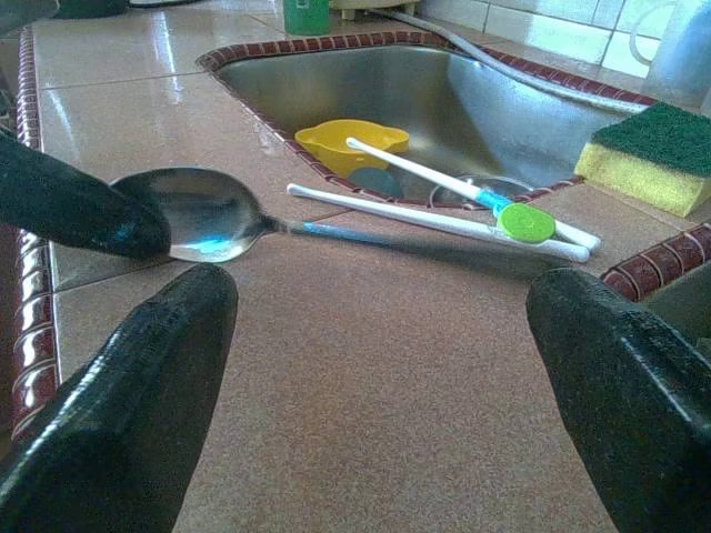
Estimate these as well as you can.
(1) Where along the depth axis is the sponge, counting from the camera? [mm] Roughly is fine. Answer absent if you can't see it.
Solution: 243 millimetres
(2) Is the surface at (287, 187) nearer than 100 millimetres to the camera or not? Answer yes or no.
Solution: No
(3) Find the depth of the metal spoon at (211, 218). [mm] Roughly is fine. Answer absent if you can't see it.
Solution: 199 millimetres
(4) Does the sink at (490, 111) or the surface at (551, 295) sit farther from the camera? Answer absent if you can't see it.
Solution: The sink at (490, 111)
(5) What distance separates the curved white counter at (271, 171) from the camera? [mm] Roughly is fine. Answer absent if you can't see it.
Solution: absent
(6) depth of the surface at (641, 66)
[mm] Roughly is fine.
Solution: 467 millimetres
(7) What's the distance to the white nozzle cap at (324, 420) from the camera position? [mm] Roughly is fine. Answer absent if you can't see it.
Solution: absent
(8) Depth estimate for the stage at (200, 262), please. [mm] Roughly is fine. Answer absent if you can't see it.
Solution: absent
